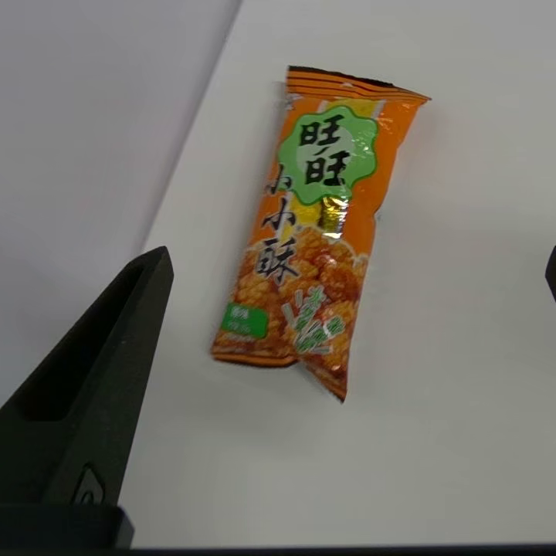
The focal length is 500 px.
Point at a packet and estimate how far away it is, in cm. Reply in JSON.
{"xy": [288, 319], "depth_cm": 30.0}
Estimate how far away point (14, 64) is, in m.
0.48
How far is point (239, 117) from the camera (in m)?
0.39
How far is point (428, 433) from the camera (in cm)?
30.8
